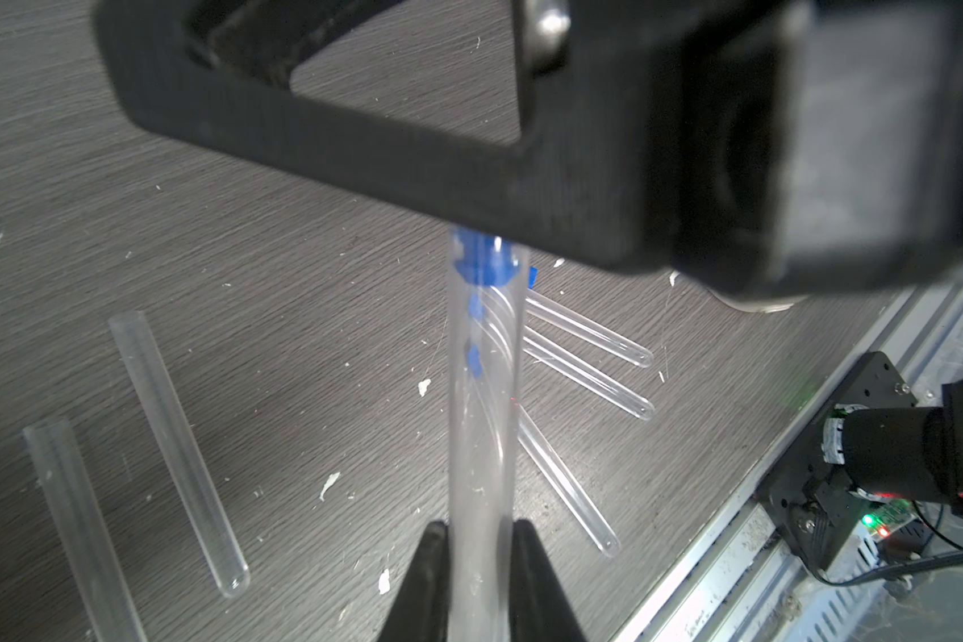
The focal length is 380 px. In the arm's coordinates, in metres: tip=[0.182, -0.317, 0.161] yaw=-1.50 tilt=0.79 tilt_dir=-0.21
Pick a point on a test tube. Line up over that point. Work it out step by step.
Test tube: pixel (130, 330)
Going straight down, the gripper lands at: (404, 489)
Gap right in the picture ≈ -0.154 m
Gap up in the picture ≈ 0.080 m
Picture right, in the arm's axes = (cos(yaw), sin(yaw)) = (cos(-1.50), sin(-1.50)) = (0.071, -0.997)
Picture up, in the arm's axes = (-sin(yaw), cos(yaw)) = (0.997, 0.071)
Move = gap right · picture right + gap up · picture up = -0.154 · (0.071, -0.997) + 0.080 · (0.997, 0.071) = (0.069, 0.159) m
Goal = tip + move = (0.182, -0.317) + (0.069, 0.159) = (0.251, -0.158) m
Length of the move = √(0.069² + 0.159²) = 0.173 m
Lined up already (within 0.02 m)? 0.173 ≥ 0.02, so no
